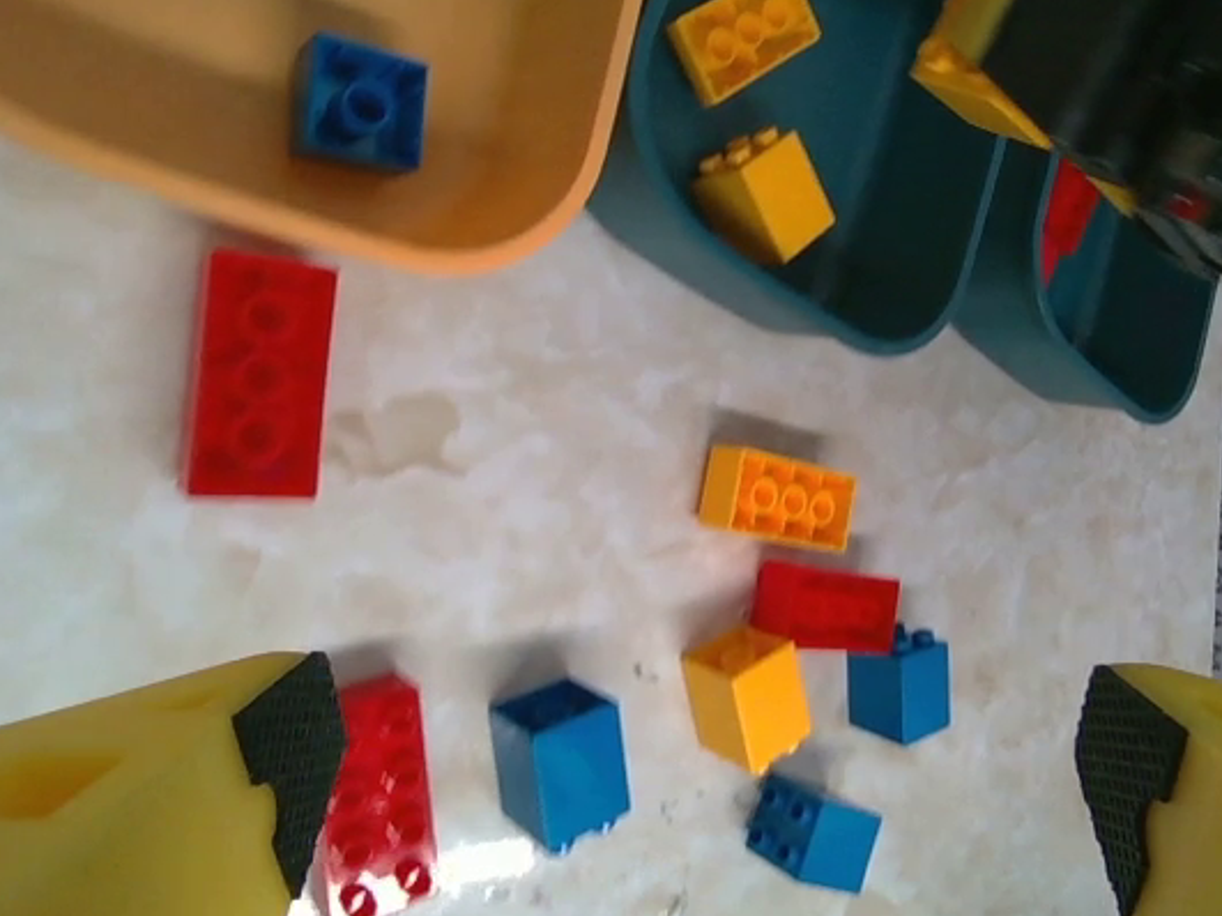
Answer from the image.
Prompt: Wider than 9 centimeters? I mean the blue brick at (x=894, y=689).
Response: No

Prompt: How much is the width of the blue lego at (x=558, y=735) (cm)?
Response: 4.1 centimeters

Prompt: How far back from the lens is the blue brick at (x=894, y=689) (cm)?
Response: 38.2 centimeters

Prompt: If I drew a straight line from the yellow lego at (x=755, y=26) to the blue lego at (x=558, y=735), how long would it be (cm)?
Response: 25.8 centimeters

